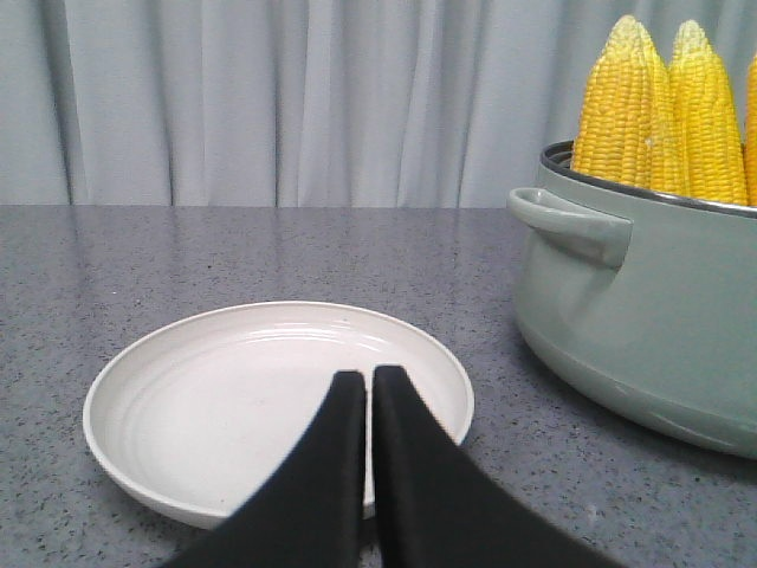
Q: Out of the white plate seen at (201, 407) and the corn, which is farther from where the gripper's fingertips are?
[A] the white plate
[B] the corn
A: B
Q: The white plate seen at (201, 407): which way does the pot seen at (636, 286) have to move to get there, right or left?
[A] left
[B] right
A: A
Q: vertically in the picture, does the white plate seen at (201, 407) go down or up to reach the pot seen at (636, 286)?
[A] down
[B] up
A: B
